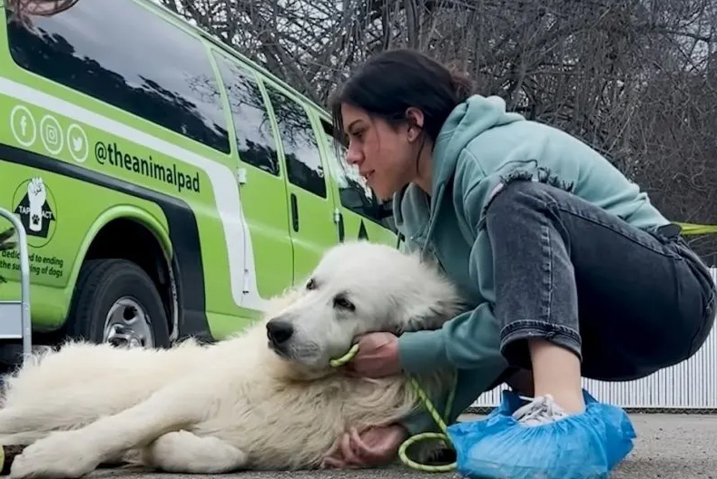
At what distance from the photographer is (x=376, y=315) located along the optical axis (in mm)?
2657

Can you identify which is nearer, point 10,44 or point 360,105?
point 360,105

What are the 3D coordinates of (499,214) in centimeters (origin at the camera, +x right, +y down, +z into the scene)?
(30, -5, 225)

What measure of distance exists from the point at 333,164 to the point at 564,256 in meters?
4.77

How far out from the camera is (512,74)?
42.5 ft

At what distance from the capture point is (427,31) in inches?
471

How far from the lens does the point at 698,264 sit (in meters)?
2.51

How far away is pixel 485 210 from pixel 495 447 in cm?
55

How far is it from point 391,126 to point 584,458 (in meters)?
1.05

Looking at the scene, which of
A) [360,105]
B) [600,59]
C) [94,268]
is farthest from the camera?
[600,59]

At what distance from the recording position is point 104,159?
396cm

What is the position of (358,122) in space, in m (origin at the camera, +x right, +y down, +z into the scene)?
(0.00, -0.30, 2.74)

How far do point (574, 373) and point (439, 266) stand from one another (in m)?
0.71

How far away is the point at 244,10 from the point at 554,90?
4162mm

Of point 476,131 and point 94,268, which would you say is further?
point 94,268

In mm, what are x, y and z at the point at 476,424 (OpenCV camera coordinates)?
(238, 371, 2154)

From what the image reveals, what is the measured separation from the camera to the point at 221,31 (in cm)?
1197

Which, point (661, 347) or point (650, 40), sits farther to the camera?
point (650, 40)

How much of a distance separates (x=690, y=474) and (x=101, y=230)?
2564mm

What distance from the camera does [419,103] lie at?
2.68 m

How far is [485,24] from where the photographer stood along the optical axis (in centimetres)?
1236

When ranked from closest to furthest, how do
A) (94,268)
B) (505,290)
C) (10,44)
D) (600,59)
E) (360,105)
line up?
1. (505,290)
2. (360,105)
3. (10,44)
4. (94,268)
5. (600,59)

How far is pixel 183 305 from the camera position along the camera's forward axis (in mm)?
4655
